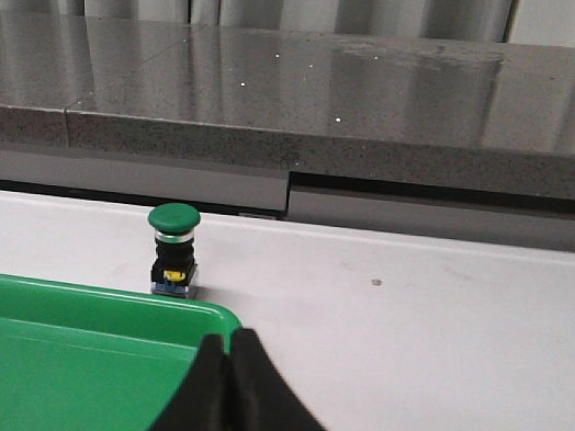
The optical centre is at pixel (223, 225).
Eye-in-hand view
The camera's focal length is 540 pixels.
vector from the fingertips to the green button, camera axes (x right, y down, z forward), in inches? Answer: (-1.5, -1.4, 10.8)
